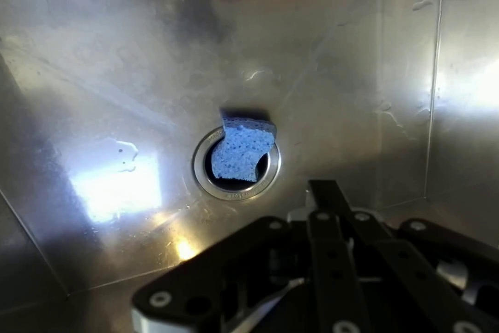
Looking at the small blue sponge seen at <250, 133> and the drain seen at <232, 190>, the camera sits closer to the small blue sponge.
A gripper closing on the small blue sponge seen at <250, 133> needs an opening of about 2.6 in.
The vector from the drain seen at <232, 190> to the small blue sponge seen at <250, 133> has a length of 4.0 in.
